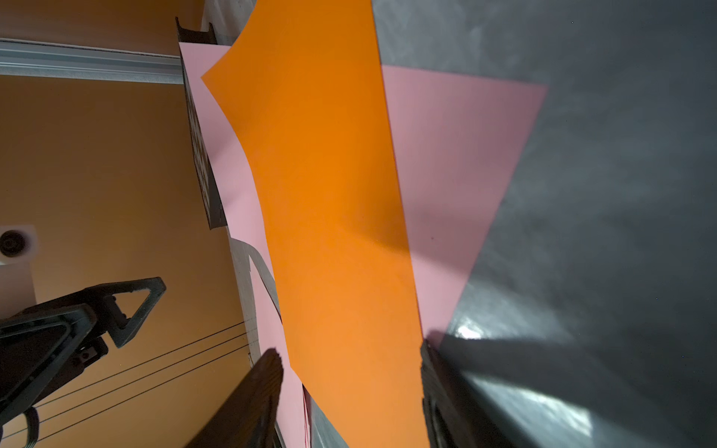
To be level with the pink sheet at (461, 120), the gripper must still advance 1 cm.
To point right at the pink sheet at (461, 120), I need to shift 3 cm to the right and 8 cm up.
